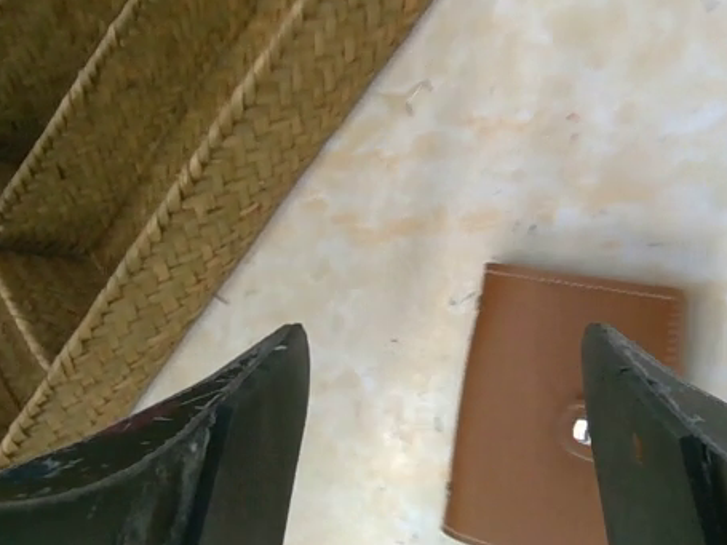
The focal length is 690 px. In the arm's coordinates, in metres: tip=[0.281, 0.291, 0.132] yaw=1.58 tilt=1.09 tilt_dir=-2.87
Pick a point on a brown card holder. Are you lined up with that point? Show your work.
Brown card holder: pixel (521, 510)
Spot straight below the gripper: (597, 344)
Gap right in the picture ≈ -0.026 m
Gap up in the picture ≈ -0.059 m
Picture right, in the arm's axes = (cos(yaw), sin(yaw)) = (cos(1.58), sin(1.58)) = (-0.009, 1.000)
Picture up, in the arm's axes = (-sin(yaw), cos(yaw)) = (-1.000, -0.009)
Move = gap right · picture right + gap up · picture up = -0.026 · (-0.009, 1.000) + (-0.059) · (-1.000, -0.009) = (0.059, -0.025) m
New position = tip + move = (0.281, 0.291) + (0.059, -0.025) = (0.340, 0.266) m
Distance to move = √(0.059² + (-0.025)²) = 0.064 m
Lined up (within 0.02 m)? 0.064 ≥ 0.02, so no
